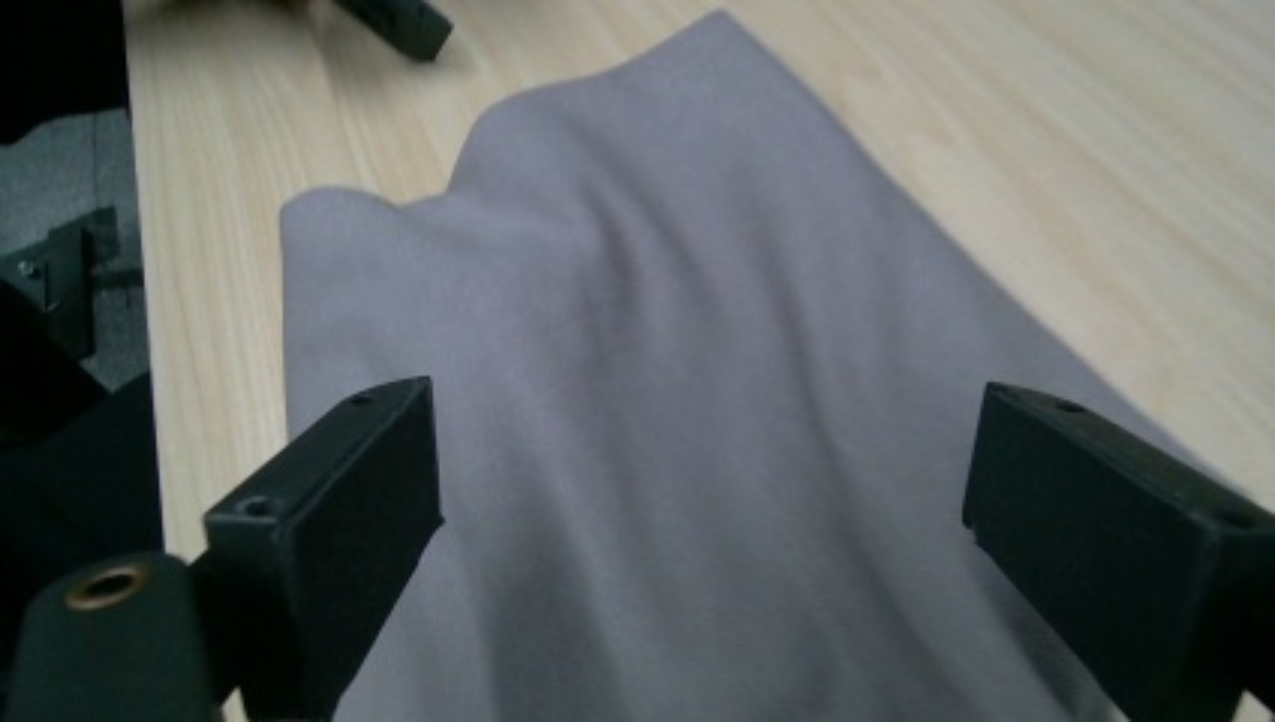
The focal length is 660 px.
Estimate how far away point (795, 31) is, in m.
0.243
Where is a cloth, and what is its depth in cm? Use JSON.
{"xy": [678, 392], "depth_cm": 14.4}
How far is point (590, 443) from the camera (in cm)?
13.2
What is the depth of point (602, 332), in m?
0.148
